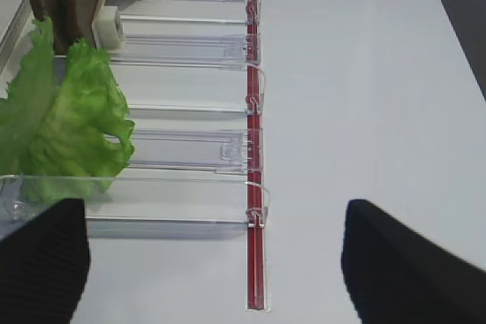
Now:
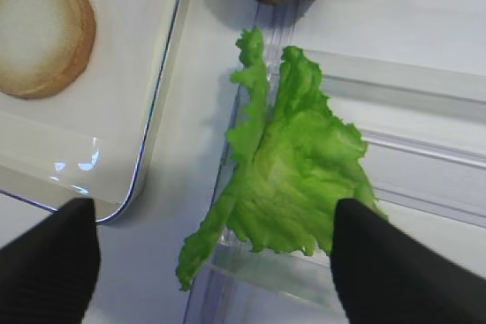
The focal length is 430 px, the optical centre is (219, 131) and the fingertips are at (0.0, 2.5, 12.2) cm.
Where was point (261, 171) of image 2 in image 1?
[50, 115]
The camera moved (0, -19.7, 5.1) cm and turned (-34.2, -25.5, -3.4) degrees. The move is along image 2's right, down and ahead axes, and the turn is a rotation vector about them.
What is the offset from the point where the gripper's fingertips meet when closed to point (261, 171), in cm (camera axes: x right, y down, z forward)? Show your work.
Same point in image 1: (50, 115)
Lens distortion: small
Without the rotation = (50, 115) rotated by (34.2, 25.5, 3.4) degrees = (251, -182)
Shift in y = -182 - 171 = -353 px
Pixels from centre = -182 - 131 = -313 px
Depth = (focal length · move down - pixels from centre · move ahead) / shift = (430 · (-19.7) - (-313) · 5.1) / (-353) = (-8471 - (-1596.3)) / (-353) = -6874.7 / (-353) = 19.5 cm
Right of the camera = (x - centre x) · depth / focal length = (261 - 219) · 19.5 / 430 = 1.9 cm
Down from the camera = (y - centre y) · depth / focal length = (171 - 131) · 19.5 / 430 = 1.8 cm
Offset = (right, down, depth) - fingertips = (1.9, 1.8, 19.5) - (0.0, 2.5, 12.2) = (1.9, -0.7, 7.3) cm
Would closing now pinch that exact spot? no
